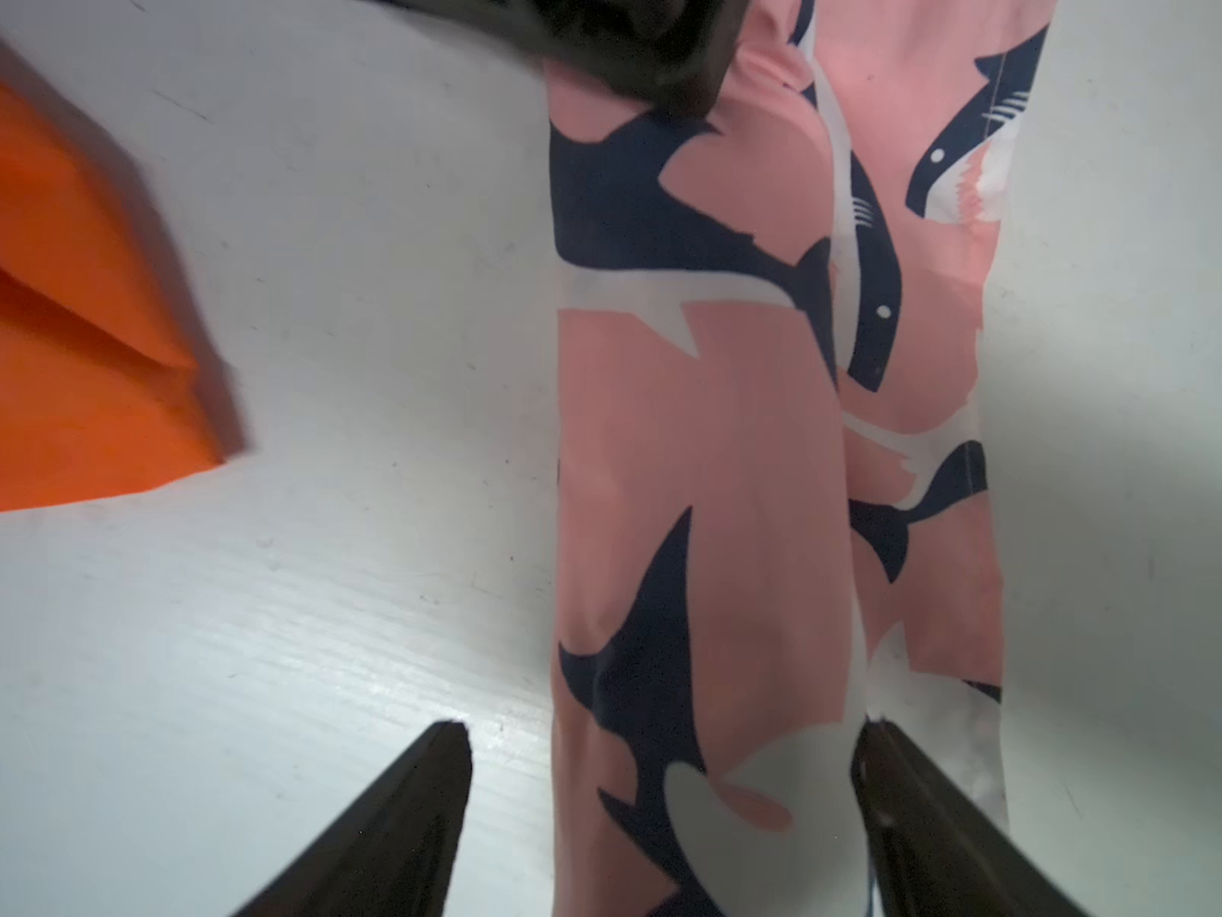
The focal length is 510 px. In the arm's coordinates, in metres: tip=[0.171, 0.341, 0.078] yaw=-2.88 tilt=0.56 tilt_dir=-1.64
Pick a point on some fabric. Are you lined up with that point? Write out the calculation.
Fabric: at (60, 367)
Going straight down, the gripper lands at: (663, 747)
Gap right in the image: about -0.135 m
Gap up in the image: about 0.069 m
Image right, in the arm's axes = (cos(yaw), sin(yaw)) = (cos(-2.88), sin(-2.88)) = (-0.966, -0.259)
Image up, in the arm's axes = (-sin(yaw), cos(yaw)) = (0.259, -0.966)
Move = gap right * image right + gap up * image up = -0.135 * (-0.966, -0.259) + 0.069 * (0.259, -0.966) = (0.148, -0.032) m
Goal = tip + move = (0.171, 0.341) + (0.148, -0.032) = (0.319, 0.309) m
Length of the move = sqrt(0.148^2 + (-0.032)^2) = 0.151 m
Lined up (within 0.02 m)? 0.151 >= 0.02, so no
